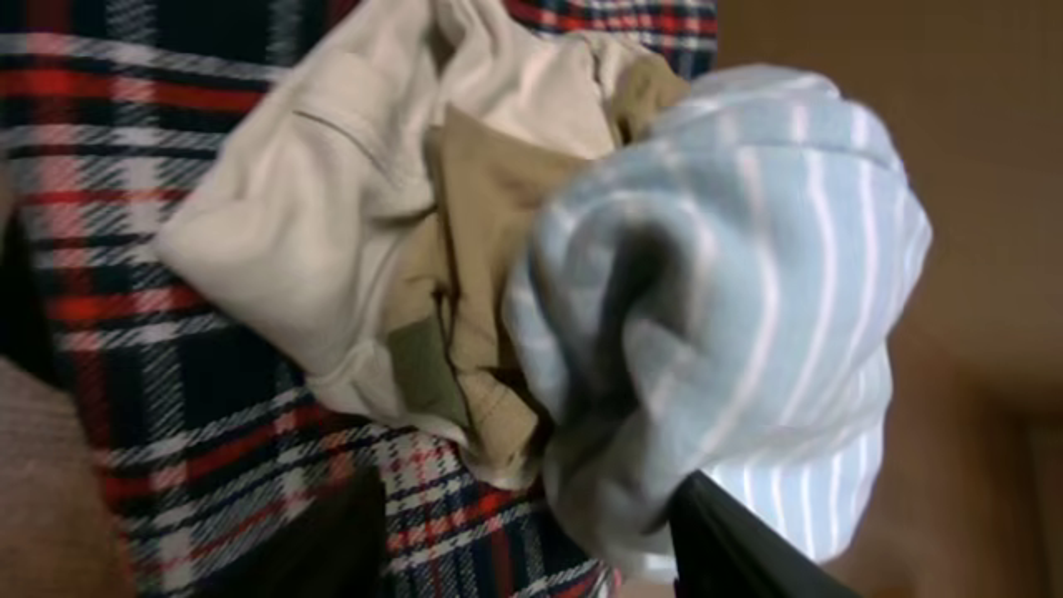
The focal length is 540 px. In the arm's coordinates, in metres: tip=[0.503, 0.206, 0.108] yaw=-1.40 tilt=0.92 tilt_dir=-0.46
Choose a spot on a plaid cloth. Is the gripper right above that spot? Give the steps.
Plaid cloth: pixel (135, 75)
Where the gripper would land: (394, 472)
Gap right in the picture ~ -0.068 m
Gap up in the picture ~ 0.072 m
Picture right, in the arm's axes = (cos(yaw), sin(yaw)) = (cos(-1.40), sin(-1.40)) = (0.170, -0.985)
Picture up, in the arm's axes = (-sin(yaw), cos(yaw)) = (0.985, 0.170)
Move = gap right * picture right + gap up * picture up = -0.068 * (0.170, -0.985) + 0.072 * (0.985, 0.170) = (0.059, 0.079) m
Target = tip + move = (0.503, 0.206) + (0.059, 0.079) = (0.562, 0.285) m
Distance to move = sqrt(0.059**2 + 0.079**2) = 0.099 m
Lined up (within 0.02 m)? 0.099 >= 0.02, so no
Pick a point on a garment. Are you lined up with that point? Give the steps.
Garment: pixel (718, 268)
Where the gripper would land: (394, 472)
Gap right in the picture ~ 0.013 m
Gap up in the picture ~ 0.036 m
Picture right, in the arm's axes = (cos(yaw), sin(yaw)) = (cos(-1.40), sin(-1.40)) = (0.170, -0.985)
Picture up, in the arm's axes = (-sin(yaw), cos(yaw)) = (0.985, 0.170)
Move = gap right * picture right + gap up * picture up = 0.013 * (0.170, -0.985) + 0.036 * (0.985, 0.170) = (0.038, -0.007) m
Target = tip + move = (0.503, 0.206) + (0.038, -0.007) = (0.541, 0.199) m
Distance to move = sqrt(0.038**2 + (-0.007)**2) = 0.039 m
Lined up (within 0.02 m)? 0.039 >= 0.02, so no
